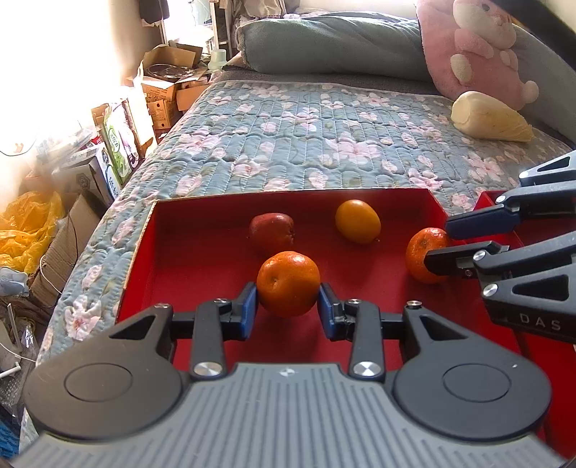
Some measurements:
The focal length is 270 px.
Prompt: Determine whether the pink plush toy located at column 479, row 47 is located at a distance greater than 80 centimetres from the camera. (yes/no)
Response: No

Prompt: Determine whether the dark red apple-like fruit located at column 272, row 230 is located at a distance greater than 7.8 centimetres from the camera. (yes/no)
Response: Yes

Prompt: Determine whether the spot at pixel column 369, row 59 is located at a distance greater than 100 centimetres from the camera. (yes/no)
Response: No

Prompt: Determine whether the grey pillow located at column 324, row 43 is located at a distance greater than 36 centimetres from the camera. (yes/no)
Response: Yes

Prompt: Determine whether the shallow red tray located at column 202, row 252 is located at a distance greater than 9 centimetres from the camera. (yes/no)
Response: Yes

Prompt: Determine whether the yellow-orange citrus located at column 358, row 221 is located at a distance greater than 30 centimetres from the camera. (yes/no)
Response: No

